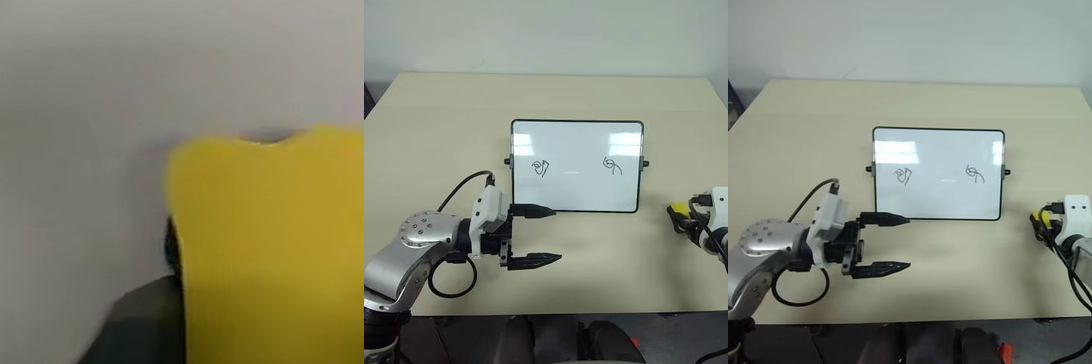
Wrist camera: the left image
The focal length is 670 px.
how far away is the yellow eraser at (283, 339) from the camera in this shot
Roughly 8.7 cm.

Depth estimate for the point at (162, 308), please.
About 7.9 cm from the camera.

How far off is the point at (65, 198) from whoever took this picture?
Approximately 12.4 cm.

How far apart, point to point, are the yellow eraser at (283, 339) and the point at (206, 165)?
Looks like 2.7 cm.

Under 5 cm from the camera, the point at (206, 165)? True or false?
false

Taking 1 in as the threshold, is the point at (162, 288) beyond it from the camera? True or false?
true

